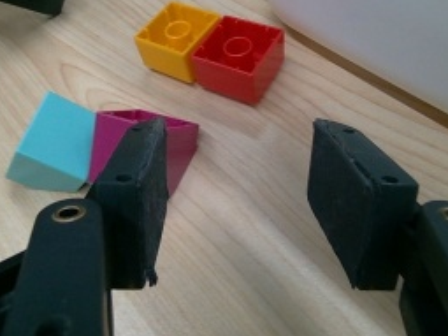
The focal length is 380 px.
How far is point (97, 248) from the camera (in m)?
0.06
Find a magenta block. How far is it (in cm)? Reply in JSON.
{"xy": [115, 122], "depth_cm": 14.5}
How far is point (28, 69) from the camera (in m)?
0.22
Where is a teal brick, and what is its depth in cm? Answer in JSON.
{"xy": [50, 166], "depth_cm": 15.0}
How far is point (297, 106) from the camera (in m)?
0.17
